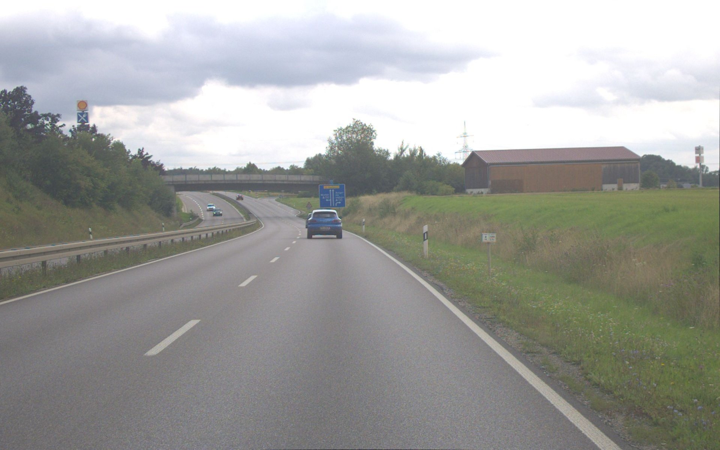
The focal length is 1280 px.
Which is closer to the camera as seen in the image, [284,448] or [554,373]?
[284,448]

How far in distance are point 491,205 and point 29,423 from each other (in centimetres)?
6507

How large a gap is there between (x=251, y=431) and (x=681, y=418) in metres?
2.97

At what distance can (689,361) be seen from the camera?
535 inches

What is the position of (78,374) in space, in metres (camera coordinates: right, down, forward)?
(-2.56, 1.40, 11.79)

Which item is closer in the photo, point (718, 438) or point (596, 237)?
point (718, 438)

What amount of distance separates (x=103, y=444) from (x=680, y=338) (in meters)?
9.56

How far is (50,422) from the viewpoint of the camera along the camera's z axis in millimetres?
9082

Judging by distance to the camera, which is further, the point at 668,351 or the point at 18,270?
the point at 18,270

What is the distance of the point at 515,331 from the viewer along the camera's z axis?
16261 mm

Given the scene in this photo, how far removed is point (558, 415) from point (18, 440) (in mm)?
3809

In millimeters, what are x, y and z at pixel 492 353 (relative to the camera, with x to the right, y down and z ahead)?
(1402, 1377, 13404)

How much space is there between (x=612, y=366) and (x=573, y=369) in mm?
417

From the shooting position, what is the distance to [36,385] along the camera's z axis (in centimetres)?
1102

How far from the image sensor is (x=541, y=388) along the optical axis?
10744 mm

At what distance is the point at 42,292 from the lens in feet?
76.5

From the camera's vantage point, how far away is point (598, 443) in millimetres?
8330

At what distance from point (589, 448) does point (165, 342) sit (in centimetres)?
728

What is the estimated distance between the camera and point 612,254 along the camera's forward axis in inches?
1153

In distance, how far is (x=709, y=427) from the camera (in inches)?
330

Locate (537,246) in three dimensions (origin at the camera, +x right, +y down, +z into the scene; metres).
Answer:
(5.38, 0.77, 38.49)

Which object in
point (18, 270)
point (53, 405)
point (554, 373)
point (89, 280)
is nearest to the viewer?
point (53, 405)

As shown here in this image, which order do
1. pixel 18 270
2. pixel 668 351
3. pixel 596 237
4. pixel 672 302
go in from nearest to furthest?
1. pixel 668 351
2. pixel 672 302
3. pixel 18 270
4. pixel 596 237
